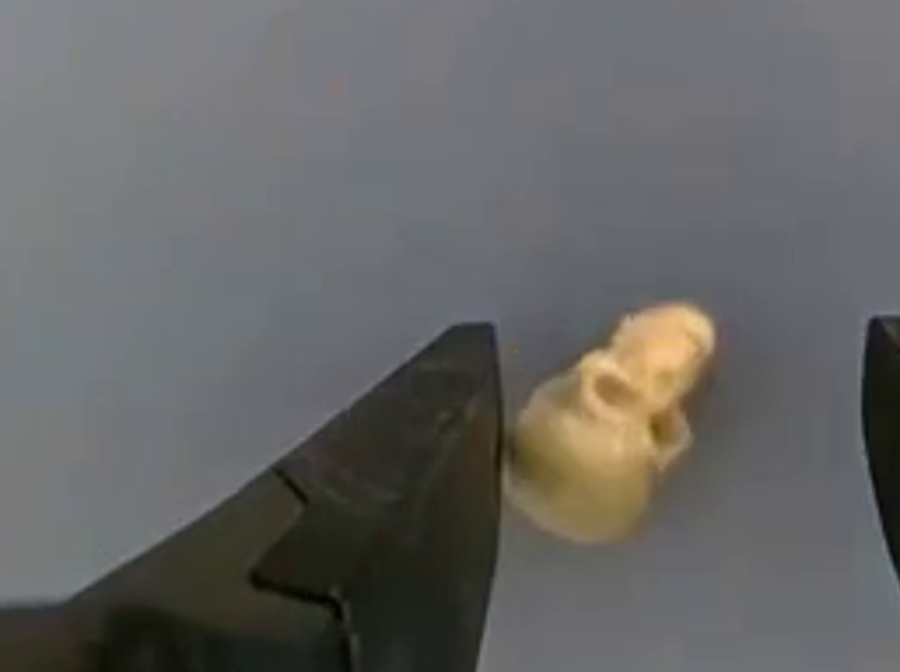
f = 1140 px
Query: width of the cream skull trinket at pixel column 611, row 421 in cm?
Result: 1.4 cm
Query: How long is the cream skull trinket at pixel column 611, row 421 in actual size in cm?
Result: 2.6 cm
